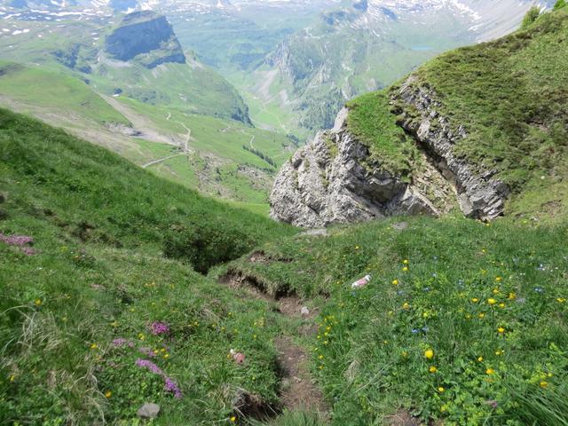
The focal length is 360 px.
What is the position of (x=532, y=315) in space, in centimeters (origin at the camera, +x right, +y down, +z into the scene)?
(458, 189, 669)

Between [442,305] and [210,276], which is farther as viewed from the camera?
[210,276]

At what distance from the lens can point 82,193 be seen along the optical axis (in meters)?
18.1

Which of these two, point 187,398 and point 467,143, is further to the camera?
point 467,143

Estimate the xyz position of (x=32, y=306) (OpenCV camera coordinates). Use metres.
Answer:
(-4.38, 1.63, 6.30)

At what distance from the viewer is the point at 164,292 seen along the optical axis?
1096cm

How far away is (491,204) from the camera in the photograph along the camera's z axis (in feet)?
76.7

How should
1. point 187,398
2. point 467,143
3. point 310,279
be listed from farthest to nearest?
point 467,143 > point 310,279 > point 187,398

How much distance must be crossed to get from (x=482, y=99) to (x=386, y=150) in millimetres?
7913

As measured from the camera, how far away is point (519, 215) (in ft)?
66.0

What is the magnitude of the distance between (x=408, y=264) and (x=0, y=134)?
2032 cm

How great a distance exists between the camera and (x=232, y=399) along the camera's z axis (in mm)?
6895

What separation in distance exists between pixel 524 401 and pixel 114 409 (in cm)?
565

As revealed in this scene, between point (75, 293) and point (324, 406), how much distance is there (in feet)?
19.2

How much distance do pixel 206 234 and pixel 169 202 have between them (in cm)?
315

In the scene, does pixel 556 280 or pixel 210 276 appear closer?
pixel 556 280

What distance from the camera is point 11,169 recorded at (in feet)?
54.5

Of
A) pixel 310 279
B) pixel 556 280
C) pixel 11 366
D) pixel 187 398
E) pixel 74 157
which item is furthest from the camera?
pixel 74 157

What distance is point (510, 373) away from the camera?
203 inches

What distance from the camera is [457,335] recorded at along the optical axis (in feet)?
20.6

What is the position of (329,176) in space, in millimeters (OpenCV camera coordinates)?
(4426, -3566, 35062)

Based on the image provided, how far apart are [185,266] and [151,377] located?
377 inches

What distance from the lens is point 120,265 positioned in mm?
12711
